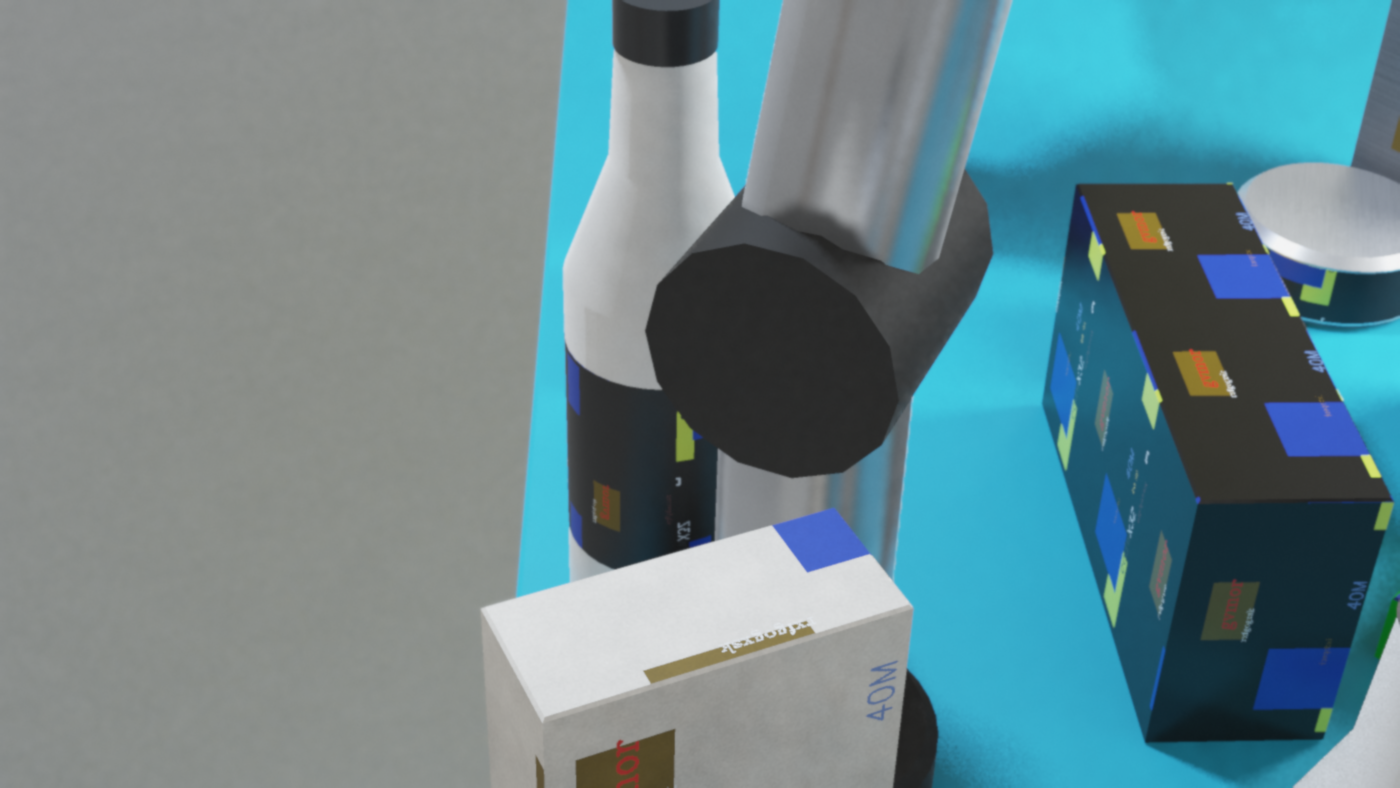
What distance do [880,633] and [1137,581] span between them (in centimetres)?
23.4

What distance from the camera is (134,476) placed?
2.159 meters

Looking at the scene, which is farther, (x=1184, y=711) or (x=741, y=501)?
(x=1184, y=711)

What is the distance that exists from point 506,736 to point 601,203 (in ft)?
0.636

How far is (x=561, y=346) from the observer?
2.660 feet

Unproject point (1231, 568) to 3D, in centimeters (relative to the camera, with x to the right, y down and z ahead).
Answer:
(15.9, 5.2, 59.7)

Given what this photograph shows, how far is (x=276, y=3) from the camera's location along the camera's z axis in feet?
10.148

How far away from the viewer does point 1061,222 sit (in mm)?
897

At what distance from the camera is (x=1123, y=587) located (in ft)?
2.180

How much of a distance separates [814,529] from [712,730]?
0.054m

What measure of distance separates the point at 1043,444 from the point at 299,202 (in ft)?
6.520

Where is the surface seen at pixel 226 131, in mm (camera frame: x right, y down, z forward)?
(-657, -364, 2768)

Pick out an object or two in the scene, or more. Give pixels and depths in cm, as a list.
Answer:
- box (1208,466): 59.4 cm

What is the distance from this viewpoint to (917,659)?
0.670 metres

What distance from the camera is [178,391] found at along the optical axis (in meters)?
2.283

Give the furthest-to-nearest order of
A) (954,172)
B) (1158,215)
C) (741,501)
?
(1158,215), (741,501), (954,172)

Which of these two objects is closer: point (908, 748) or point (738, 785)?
point (738, 785)

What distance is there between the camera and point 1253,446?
60.2 cm
